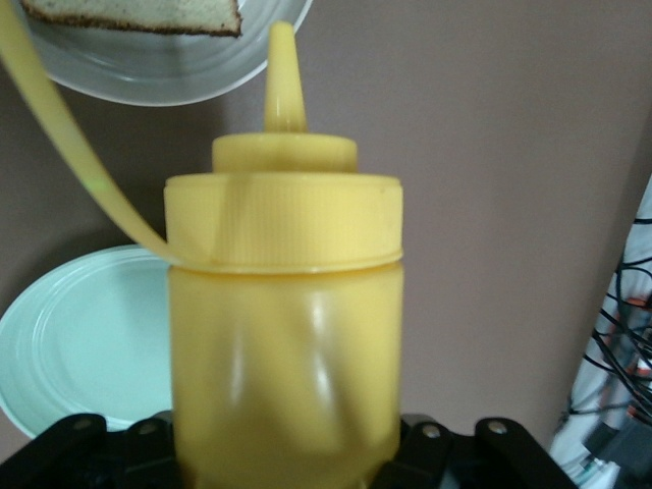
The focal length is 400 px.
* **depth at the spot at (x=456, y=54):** 11.6 inches
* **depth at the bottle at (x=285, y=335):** 3.1 inches
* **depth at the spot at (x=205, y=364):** 3.3 inches
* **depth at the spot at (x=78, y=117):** 9.2 inches
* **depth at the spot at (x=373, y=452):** 3.6 inches
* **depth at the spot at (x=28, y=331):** 10.3 inches
